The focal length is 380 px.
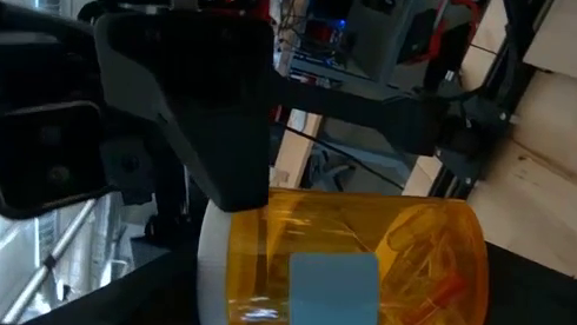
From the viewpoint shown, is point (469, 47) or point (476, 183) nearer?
point (476, 183)

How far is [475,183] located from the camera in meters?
0.594

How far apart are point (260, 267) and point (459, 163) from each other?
0.586m

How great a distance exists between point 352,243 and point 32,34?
181mm

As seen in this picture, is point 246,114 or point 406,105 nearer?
point 246,114

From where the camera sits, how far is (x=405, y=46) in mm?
2305

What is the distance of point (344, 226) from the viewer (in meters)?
0.091

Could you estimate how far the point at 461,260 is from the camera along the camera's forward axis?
0.086 metres

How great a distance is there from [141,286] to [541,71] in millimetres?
601

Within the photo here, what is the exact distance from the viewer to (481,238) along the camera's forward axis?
9.0cm

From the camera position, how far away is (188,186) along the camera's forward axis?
0.573ft

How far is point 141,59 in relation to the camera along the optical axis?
0.121 m

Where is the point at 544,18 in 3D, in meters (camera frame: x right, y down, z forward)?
(0.327, -0.184, 0.476)

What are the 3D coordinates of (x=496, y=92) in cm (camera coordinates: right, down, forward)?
(32.5, -11.0, 58.4)

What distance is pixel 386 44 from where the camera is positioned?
257.6cm

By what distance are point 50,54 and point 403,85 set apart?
8.118 ft

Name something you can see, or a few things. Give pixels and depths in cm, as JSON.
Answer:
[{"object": "orange medicine bottle", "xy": [342, 277], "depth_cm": 8.5}]

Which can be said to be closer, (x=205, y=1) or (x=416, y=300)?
(x=416, y=300)
